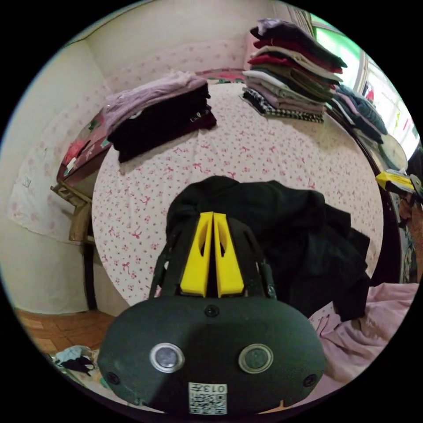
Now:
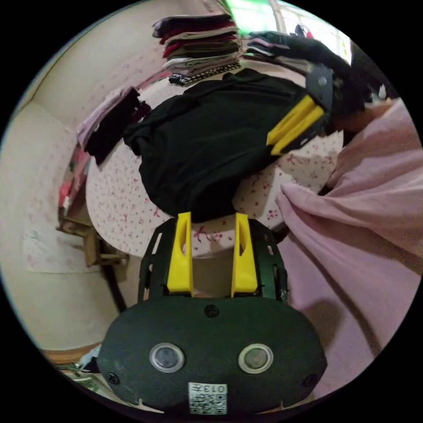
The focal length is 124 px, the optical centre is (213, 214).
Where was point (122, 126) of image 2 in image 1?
[171, 128]
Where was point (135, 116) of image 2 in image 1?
[192, 124]
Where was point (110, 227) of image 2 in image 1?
[126, 279]
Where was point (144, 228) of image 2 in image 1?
hidden
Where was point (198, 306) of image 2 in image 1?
on the gripper
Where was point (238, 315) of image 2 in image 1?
on the gripper
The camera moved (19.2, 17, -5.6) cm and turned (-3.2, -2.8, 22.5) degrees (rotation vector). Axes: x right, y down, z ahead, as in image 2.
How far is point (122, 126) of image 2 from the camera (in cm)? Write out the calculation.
In image 1: (171, 128)
Lens distortion: too large to triangulate
Estimated depth ≈ 37.9 cm
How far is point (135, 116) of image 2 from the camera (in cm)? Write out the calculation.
In image 1: (192, 124)
Lens distortion: too large to triangulate
Estimated depth ≈ 38.6 cm
